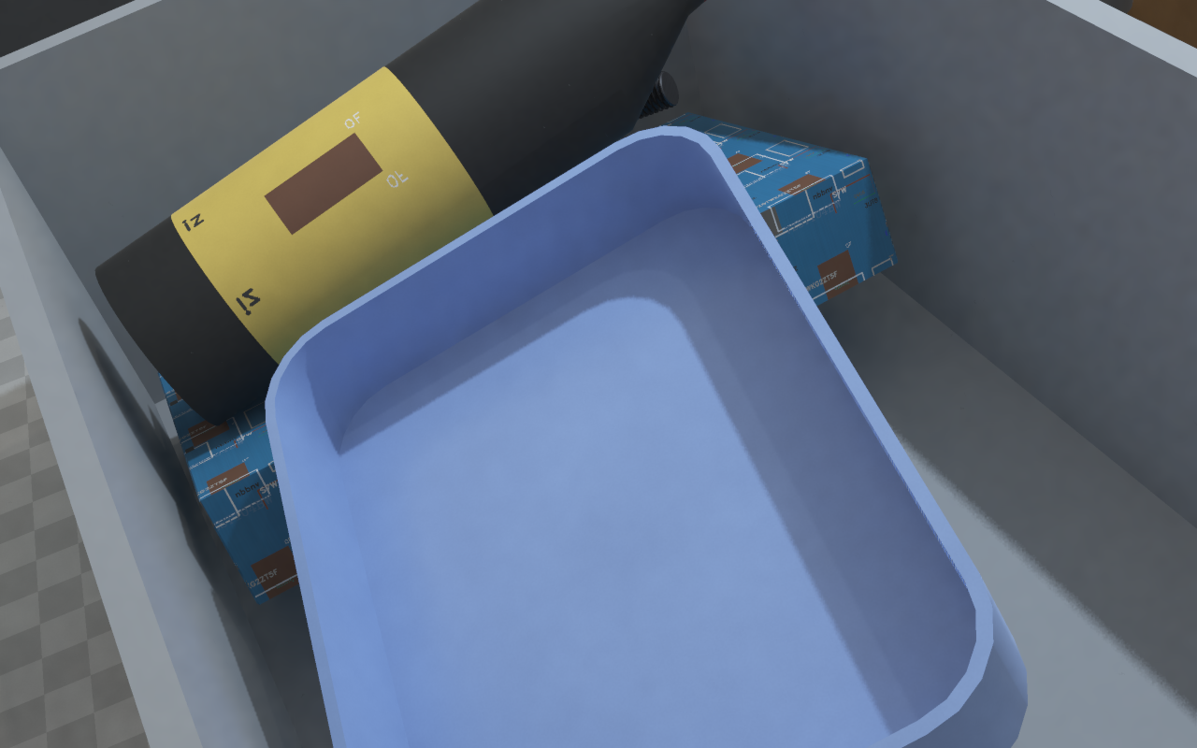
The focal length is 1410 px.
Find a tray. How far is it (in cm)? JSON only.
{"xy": [622, 495], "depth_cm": 50.8}
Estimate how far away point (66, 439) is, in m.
0.46
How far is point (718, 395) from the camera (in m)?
0.51
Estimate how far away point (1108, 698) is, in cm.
55.6
